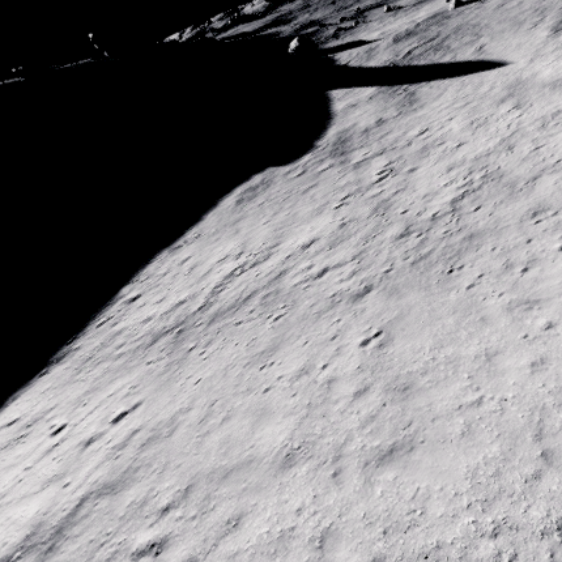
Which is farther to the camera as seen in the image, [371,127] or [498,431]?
[371,127]

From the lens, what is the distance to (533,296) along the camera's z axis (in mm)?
12319

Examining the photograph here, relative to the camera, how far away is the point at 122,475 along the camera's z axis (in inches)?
527

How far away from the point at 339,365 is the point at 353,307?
265 cm

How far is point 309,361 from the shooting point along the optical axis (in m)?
13.8

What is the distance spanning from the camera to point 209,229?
2795cm

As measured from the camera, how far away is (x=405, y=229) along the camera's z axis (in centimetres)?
1811

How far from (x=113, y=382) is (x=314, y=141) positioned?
26.0 meters

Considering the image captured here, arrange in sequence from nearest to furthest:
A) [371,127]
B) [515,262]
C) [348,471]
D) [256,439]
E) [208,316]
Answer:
[348,471] → [256,439] → [515,262] → [208,316] → [371,127]

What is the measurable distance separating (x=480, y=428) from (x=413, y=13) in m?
77.8

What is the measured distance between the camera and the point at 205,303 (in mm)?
20234

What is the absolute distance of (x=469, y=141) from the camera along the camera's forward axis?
23485 mm

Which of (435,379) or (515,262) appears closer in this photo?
(435,379)

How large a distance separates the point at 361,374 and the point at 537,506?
4874 mm

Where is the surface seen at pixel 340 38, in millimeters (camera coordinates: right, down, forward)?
(11250, -46139, 75798)

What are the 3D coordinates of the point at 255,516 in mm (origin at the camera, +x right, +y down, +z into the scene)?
(-649, 5306, 10294)

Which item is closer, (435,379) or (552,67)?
(435,379)

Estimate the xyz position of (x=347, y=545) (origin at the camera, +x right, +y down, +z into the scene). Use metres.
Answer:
(1.21, 5.05, 8.99)

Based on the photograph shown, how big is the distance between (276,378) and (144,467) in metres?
4.81

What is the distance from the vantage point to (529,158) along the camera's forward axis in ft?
62.6

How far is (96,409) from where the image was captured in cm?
1719

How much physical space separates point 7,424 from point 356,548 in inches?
702

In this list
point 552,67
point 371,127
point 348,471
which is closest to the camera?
point 348,471
